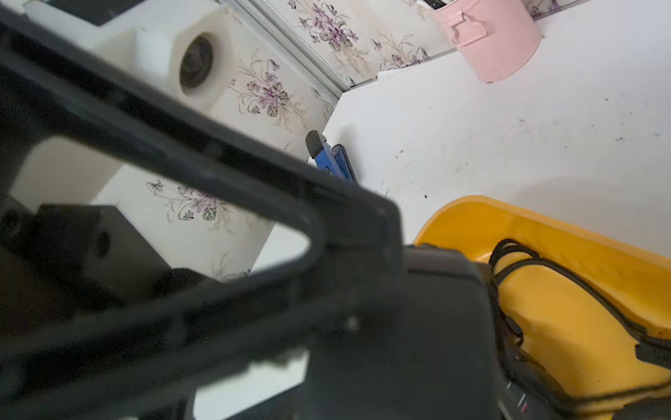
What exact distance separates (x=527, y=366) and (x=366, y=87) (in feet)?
1.94

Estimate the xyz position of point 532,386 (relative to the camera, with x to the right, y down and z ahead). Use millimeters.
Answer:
(121, 99, 239)

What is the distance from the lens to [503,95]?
0.44 m

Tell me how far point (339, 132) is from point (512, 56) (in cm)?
36.1

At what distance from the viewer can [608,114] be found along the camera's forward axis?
323 millimetres

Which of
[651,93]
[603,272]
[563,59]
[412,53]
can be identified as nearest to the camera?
[603,272]

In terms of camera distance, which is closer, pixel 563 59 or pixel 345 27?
pixel 563 59

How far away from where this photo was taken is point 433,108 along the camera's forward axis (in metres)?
0.54

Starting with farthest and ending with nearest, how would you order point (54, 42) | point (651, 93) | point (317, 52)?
point (317, 52)
point (651, 93)
point (54, 42)

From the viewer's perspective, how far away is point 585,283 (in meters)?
0.27

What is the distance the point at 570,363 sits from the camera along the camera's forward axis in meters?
0.26

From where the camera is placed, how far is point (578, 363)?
0.26m

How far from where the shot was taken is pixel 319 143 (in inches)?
25.21

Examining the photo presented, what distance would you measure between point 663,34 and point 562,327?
26.9 centimetres

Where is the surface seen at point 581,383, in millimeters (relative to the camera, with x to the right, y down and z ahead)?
(161, 105, 251)

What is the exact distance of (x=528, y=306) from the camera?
0.30 m

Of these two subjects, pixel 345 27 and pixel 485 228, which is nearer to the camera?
pixel 485 228

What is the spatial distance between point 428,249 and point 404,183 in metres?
0.43

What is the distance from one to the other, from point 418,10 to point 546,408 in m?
0.54

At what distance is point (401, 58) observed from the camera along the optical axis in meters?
0.70

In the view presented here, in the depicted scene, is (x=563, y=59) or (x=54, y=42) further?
(x=563, y=59)

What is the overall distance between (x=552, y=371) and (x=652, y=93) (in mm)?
230

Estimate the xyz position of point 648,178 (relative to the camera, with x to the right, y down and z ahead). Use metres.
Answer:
(0.238, -0.021, 0.272)
